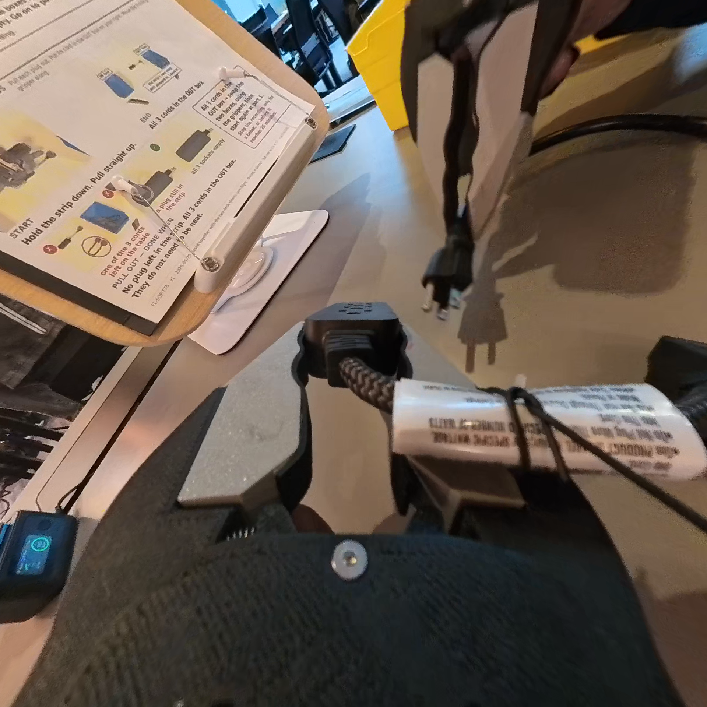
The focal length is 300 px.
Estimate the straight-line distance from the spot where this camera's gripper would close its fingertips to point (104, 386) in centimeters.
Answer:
50.9

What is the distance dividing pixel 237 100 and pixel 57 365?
1.75 m

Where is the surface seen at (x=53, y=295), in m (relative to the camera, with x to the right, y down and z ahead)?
(-0.194, -0.037, 0.192)

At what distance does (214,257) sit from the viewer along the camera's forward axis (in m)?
0.22

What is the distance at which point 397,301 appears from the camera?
23.5 centimetres

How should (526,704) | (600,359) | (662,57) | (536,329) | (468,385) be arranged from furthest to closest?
(662,57), (536,329), (600,359), (468,385), (526,704)

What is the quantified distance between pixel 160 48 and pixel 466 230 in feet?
1.04

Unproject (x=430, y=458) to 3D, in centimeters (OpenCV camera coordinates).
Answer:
(1.8, 2.4, 6.8)

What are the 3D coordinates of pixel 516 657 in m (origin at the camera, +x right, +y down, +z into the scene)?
(0.022, 0.041, 0.040)

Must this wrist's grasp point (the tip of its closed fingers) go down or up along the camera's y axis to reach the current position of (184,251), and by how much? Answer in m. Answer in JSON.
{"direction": "up", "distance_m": 0.064}

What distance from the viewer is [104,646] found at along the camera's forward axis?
4.1 centimetres

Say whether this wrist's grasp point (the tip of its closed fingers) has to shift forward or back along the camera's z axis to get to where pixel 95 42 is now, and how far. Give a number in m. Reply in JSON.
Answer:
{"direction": "forward", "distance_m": 0.085}

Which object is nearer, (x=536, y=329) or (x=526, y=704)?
(x=526, y=704)

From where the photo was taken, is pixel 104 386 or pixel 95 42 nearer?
pixel 95 42

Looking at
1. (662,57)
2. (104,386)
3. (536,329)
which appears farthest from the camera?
(104,386)

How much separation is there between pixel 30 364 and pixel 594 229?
1.94 metres

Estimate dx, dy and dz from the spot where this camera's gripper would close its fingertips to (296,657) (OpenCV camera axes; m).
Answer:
(-0.007, 0.056, -0.112)

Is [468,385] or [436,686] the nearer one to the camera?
[436,686]

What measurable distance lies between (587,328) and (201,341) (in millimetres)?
376

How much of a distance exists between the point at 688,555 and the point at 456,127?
8.86 inches

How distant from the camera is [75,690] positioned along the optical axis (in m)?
0.04

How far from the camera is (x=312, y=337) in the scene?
11.5cm

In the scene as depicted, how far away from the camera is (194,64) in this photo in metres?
0.27

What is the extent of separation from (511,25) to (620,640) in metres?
0.22

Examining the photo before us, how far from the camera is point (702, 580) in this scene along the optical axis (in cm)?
9.7

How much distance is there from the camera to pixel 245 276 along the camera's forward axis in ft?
1.27

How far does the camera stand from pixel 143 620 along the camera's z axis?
43mm
